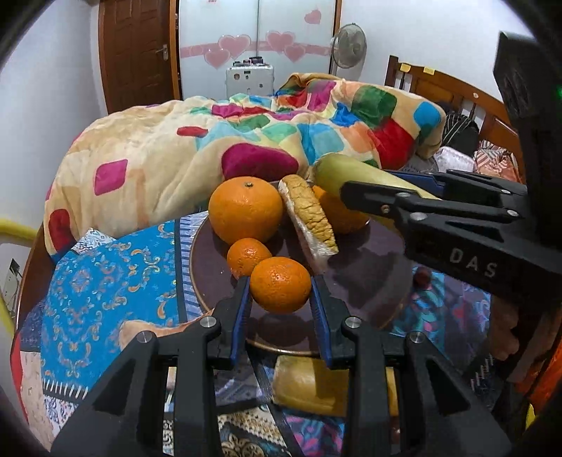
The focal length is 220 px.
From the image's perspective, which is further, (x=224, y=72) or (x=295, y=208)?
(x=224, y=72)

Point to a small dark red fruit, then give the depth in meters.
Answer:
[422,278], 0.168 meters

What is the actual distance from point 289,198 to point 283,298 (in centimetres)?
9.0

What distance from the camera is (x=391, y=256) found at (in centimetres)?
17.7

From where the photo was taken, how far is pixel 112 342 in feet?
0.397

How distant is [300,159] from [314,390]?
42.7 cm

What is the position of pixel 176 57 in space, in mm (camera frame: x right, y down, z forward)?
(-857, -1382, 1199)

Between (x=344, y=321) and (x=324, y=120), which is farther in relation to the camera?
(x=324, y=120)

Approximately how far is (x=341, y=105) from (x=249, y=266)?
2.316 ft

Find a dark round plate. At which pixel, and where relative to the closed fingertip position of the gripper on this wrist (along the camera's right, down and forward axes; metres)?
[361, 267], offset (0.070, 0.001, 0.048)

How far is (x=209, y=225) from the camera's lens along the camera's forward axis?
20.3 centimetres

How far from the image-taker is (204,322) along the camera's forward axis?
0.074 meters

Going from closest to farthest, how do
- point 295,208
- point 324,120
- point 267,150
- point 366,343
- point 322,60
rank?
point 366,343 → point 295,208 → point 267,150 → point 324,120 → point 322,60

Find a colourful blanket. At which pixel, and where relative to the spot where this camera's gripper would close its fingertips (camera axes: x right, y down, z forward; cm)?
(210, 141), offset (-13.9, -20.3, 25.6)

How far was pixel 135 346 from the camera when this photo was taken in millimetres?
55

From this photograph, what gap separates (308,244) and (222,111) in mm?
792

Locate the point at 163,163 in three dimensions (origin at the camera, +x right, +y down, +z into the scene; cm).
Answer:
(-24.2, -13.0, 38.1)

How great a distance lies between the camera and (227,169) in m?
0.370

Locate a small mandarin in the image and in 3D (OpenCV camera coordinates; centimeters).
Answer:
(248,257), at (-2.3, 2.1, 14.9)

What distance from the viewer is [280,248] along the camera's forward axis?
7.74 inches

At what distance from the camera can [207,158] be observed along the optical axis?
36.7 centimetres
